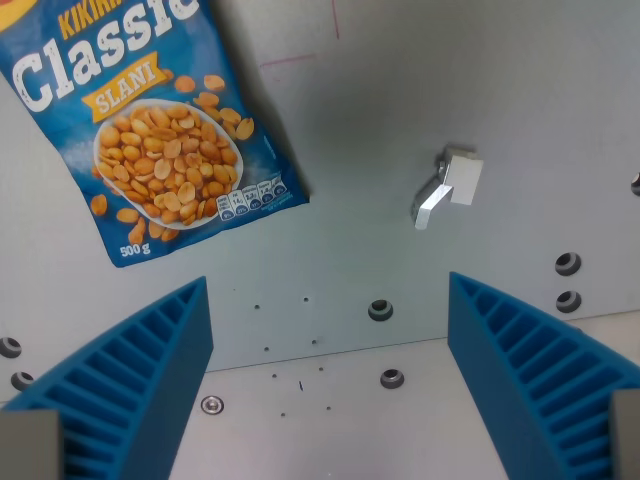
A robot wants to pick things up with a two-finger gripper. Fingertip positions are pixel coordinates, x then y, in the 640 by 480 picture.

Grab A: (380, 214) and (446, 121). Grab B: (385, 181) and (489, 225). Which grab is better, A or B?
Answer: B

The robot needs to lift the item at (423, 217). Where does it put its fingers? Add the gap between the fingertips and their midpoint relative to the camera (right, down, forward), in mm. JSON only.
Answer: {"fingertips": [[414, 173], [478, 207]], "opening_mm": 49, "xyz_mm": [80, -36, 391]}

